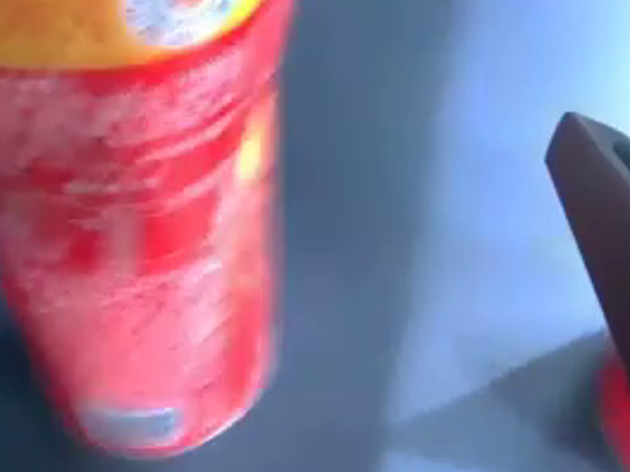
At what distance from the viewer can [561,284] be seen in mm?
265

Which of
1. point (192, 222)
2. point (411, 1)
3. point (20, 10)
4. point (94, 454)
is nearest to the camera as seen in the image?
point (20, 10)

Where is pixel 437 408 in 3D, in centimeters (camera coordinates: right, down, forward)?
(3.4, 4.9, 23.7)

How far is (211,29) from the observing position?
0.279 ft

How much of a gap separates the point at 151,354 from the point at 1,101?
0.07m

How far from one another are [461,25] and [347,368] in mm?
156

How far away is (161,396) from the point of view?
15.5 centimetres

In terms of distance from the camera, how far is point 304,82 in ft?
0.96

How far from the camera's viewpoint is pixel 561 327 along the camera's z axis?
0.26 meters

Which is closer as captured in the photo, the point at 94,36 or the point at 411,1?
the point at 94,36

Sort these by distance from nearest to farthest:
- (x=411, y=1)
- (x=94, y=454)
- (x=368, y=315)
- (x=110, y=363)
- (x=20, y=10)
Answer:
(x=20, y=10) < (x=110, y=363) < (x=94, y=454) < (x=368, y=315) < (x=411, y=1)

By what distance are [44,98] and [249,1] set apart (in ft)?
0.09

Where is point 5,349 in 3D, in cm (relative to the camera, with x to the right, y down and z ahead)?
(-9.2, 3.4, 22.6)

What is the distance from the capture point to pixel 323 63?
0.30m

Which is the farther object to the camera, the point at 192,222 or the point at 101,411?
the point at 101,411

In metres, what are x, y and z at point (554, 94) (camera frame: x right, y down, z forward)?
(0.088, -0.054, 0.308)

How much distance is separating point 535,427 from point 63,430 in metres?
0.13

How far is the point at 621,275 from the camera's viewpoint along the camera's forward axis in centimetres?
11.6

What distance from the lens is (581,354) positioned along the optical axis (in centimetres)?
25.4

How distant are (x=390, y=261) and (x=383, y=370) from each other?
3.7 centimetres

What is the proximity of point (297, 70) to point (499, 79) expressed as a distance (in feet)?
0.25

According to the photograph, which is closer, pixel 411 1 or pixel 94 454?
pixel 94 454

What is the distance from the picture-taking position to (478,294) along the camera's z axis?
25.8 cm
